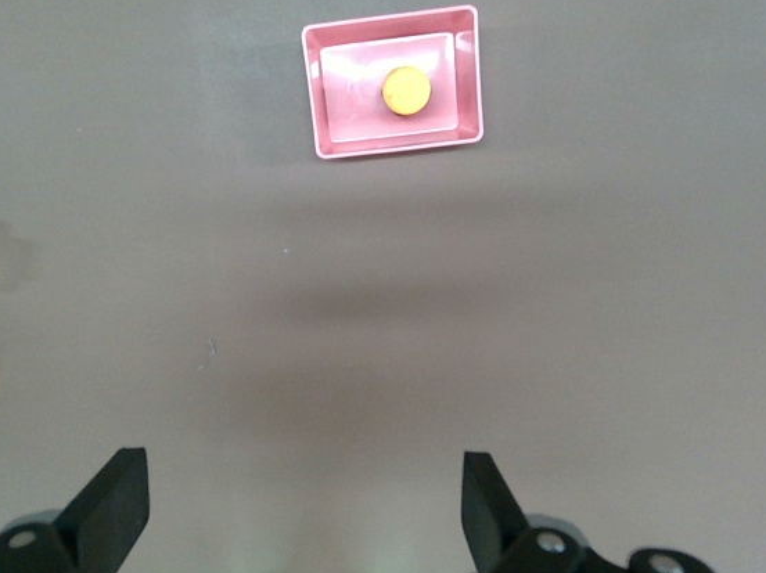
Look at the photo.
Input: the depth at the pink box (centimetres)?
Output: 50.6 cm
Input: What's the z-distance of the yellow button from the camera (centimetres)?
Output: 45.2 cm
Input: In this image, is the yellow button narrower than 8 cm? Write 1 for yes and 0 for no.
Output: 1
